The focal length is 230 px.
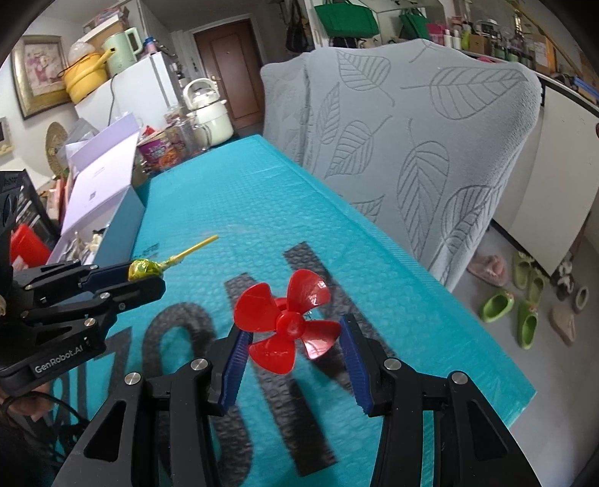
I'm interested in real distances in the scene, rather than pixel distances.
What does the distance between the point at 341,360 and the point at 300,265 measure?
0.09 metres

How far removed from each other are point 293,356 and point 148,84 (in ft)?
3.99

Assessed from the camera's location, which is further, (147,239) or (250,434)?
(147,239)

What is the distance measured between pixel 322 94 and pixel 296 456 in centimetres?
52.5

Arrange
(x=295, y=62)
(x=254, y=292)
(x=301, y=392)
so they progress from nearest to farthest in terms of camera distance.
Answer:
(x=254, y=292) → (x=301, y=392) → (x=295, y=62)

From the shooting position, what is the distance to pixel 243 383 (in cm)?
13.6

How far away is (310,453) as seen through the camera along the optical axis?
0.09m

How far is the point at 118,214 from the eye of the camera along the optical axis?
10.71 inches

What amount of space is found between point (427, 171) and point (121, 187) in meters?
0.50

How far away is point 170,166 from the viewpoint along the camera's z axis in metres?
0.53

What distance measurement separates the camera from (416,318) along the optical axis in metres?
0.14

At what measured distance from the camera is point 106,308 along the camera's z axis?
0.319 ft

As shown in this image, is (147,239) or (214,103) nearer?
(147,239)

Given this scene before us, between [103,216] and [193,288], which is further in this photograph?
[103,216]

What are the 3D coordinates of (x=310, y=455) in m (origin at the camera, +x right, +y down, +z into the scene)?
(0.007, 0.120, 0.092)

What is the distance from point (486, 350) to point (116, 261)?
1.259 ft

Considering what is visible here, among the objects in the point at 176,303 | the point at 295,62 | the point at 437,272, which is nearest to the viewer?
the point at 176,303

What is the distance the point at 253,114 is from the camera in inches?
137.48

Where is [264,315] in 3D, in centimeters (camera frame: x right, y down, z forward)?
(-1.6, 3.3, 10.4)

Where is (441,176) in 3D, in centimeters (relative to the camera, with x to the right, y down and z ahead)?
(17.7, -8.7, 24.7)

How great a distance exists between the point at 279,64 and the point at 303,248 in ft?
2.92

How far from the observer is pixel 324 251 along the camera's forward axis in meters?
0.20

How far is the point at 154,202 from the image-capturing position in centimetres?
37.7
